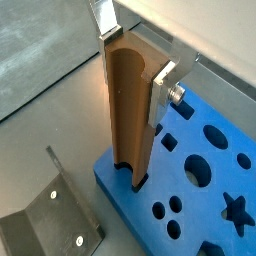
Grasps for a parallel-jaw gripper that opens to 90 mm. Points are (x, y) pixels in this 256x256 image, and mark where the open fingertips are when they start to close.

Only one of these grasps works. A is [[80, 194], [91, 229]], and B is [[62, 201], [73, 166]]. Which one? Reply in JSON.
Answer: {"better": "B", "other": "too_narrow"}

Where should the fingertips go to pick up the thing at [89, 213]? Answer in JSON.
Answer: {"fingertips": [[69, 205], [84, 188]]}

